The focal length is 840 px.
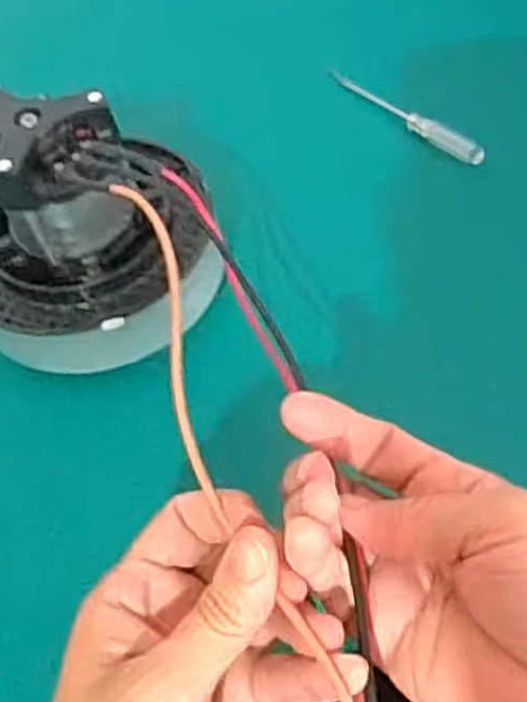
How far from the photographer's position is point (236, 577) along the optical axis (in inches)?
9.49

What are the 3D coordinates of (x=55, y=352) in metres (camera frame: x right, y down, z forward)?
(-0.092, 0.001, 0.399)

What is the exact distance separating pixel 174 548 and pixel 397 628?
7.6 cm

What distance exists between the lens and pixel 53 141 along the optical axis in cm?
37.1

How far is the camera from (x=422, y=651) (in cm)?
24.4

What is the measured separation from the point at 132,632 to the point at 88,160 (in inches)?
7.80

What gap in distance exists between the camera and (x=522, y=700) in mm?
221

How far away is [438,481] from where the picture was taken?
0.27 meters

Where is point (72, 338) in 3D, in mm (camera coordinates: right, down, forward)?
(-84, -5, 396)

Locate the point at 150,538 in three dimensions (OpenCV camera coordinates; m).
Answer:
(-0.035, 0.061, 0.279)

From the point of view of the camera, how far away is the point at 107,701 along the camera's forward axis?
0.24 meters

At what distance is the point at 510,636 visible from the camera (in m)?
0.22

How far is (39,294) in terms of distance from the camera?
40.8 centimetres

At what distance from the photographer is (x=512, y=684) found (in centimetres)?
22.2

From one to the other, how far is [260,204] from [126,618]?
27.5cm
